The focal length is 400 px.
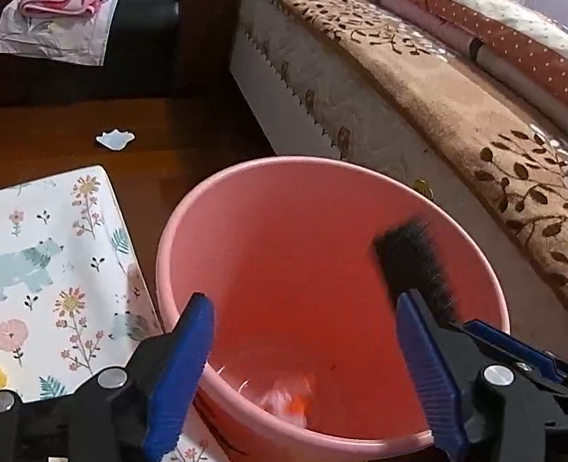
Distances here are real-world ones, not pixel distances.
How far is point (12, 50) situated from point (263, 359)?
3.824 feet

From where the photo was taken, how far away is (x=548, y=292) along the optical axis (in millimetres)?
377

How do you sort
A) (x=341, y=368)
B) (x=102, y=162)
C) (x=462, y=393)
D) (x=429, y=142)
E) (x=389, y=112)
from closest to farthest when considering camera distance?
(x=462, y=393) < (x=341, y=368) < (x=429, y=142) < (x=389, y=112) < (x=102, y=162)

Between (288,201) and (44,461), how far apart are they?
27.2cm

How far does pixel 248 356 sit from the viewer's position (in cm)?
38.4

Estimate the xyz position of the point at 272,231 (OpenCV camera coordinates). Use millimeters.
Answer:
(-9, 1, 335)

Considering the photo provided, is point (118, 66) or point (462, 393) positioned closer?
point (462, 393)

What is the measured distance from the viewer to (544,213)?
39.1 cm

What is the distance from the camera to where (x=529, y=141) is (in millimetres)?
486

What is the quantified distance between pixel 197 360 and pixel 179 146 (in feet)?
3.628

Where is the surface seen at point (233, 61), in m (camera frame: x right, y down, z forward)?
(-0.176, -0.567, 1.267)

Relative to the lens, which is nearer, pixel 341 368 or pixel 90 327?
pixel 90 327

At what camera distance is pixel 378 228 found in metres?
0.332

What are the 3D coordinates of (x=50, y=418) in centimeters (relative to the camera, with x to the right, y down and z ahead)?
(-5.0, 4.1, 6.9)

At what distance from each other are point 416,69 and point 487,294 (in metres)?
0.482

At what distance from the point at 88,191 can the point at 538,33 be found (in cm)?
72.6

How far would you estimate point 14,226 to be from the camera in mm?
237

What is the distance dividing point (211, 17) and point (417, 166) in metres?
0.927

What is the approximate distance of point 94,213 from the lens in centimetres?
25.8

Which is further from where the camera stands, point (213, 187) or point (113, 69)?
point (113, 69)

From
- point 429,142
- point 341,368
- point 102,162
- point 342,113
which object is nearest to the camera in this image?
point 341,368

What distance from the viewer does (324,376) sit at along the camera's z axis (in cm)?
38.1

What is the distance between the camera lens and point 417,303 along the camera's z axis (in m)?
0.109
